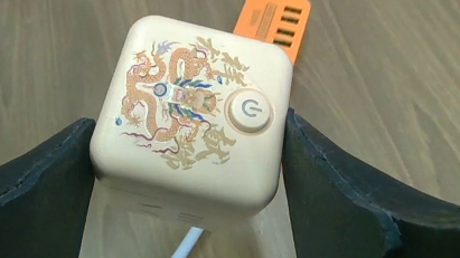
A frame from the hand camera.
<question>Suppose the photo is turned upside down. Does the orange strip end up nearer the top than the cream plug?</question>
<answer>no</answer>
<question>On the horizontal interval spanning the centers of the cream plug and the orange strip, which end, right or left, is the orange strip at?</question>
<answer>right</answer>
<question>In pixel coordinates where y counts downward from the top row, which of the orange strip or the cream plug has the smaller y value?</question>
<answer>the orange strip</answer>
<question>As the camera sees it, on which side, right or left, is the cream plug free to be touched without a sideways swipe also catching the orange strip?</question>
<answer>left</answer>
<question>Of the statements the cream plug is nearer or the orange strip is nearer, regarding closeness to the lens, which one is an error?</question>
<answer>the orange strip is nearer</answer>
